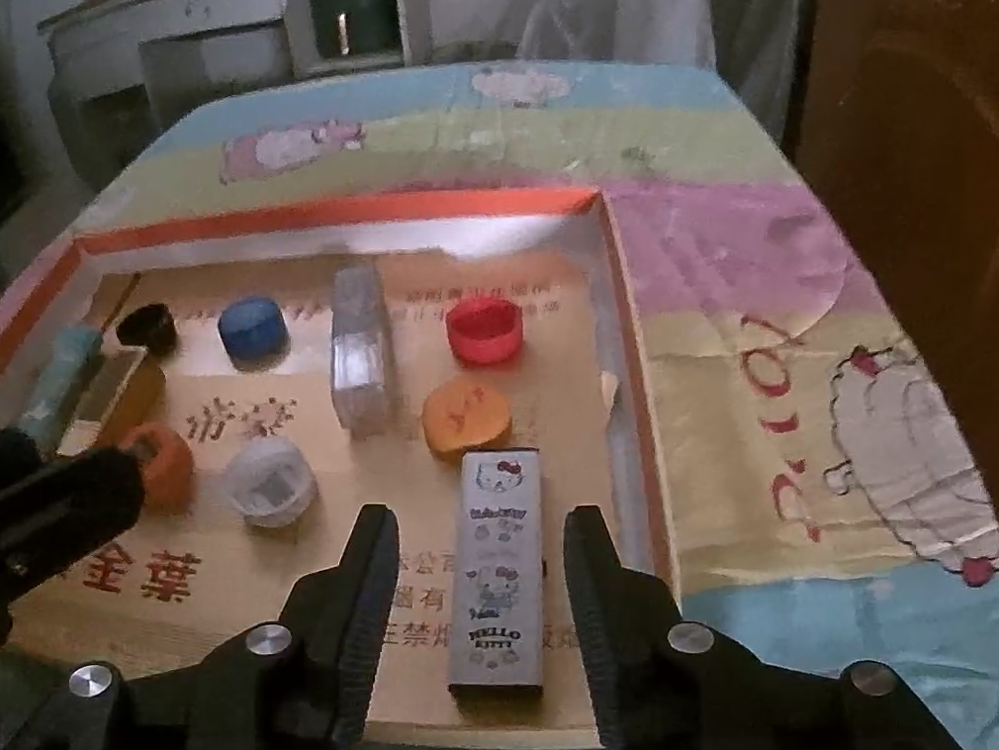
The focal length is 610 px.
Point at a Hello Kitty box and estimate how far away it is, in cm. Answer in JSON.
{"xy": [499, 568], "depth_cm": 16.7}
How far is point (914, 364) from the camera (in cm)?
22.7
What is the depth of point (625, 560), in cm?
17.6
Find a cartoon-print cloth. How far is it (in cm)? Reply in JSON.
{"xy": [794, 321], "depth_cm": 25.2}
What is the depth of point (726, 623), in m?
0.16
